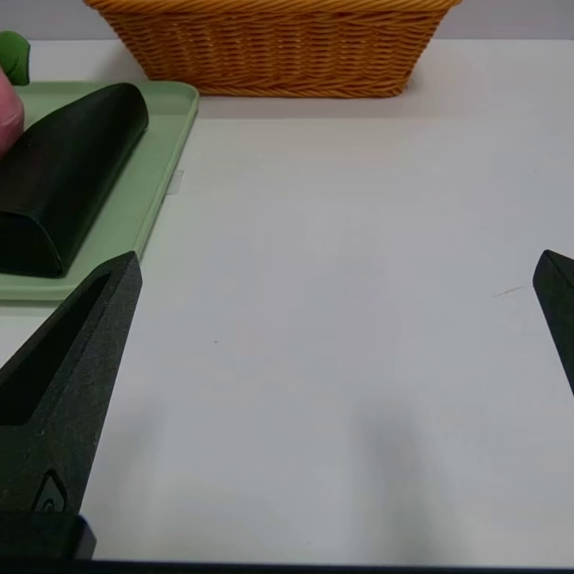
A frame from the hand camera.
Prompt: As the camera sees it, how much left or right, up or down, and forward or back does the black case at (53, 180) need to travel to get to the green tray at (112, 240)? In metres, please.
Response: 0.026 to the right; 0.031 down; 0.019 forward

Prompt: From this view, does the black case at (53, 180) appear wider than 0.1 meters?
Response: No

